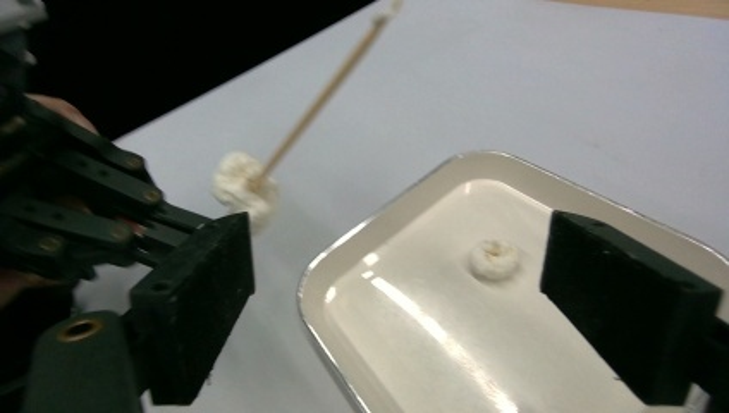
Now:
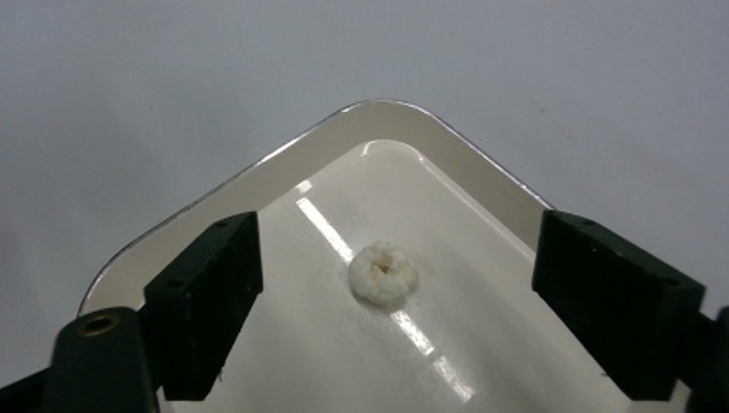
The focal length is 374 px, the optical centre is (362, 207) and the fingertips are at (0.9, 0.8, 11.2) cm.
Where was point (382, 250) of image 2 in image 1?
[491, 241]
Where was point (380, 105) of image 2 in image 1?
[472, 155]
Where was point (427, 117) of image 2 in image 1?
[508, 159]
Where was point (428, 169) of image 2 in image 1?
[516, 195]
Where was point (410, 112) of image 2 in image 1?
[494, 157]
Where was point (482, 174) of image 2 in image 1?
[556, 189]
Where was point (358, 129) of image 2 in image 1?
[459, 174]
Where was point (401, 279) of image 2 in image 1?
[509, 258]
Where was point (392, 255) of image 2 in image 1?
[500, 244]
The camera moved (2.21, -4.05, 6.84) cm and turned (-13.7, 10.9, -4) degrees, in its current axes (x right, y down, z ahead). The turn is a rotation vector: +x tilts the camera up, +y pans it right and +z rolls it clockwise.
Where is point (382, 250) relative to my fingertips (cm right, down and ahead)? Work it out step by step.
In image 1: (491, 241)
Lens distortion: small
With the camera's turn undone = (491, 241) rotated by (13.7, -10.9, 4) degrees = (416, 158)
Disparity in y = 158 - 250 = -92 px
Pixels from centre = 158 - 207 = -49 px
Depth = (focal length · move down - pixels from centre · move ahead) / disparity = (374 · (-4.05) - (-49) · 6.84) / (-92) = (-1514.7 - (-335.16)) / (-92) = -1179.54 / (-92) = 12.8 cm
Right of the camera = (x - centre x) · depth / focal length = (382 - 362) · 12.8 / 374 = 0.7 cm
Down from the camera = (y - centre y) · depth / focal length = (250 - 207) · 12.8 / 374 = 1.5 cm
Offset = (right, down, depth) - fingertips = (0.7, 1.5, 12.8) - (0.9, 0.8, 11.2) = (-0.2, 0.7, 1.6) cm
Between the fingers? maybe
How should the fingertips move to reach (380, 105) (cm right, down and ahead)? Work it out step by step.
In image 1: (472, 155)
Lens distortion: small
With the camera's turn undone = (472, 155) rotated by (13.7, -10.9, 4) degrees = (409, 68)
Disparity in y = 68 - 105 = -37 px
Pixels from centre = 68 - 207 = -139 px
Depth = (focal length · move down - pixels from centre · move ahead) / disparity = (374 · (-4.05) - (-139) · 6.84) / (-37) = (-1514.7 - (-950.76)) / (-37) = -563.94 / (-37) = 15.2 cm
Right of the camera = (x - centre x) · depth / focal length = (380 - 362) · 15.2 / 374 = 0.7 cm
Down from the camera = (y - centre y) · depth / focal length = (105 - 207) · 15.2 / 374 = -4.1 cm
Offset = (right, down, depth) - fingertips = (0.7, -4.1, 15.2) - (0.9, 0.8, 11.2) = (-0.2, -4.9, 4.0) cm
Between the fingers? no
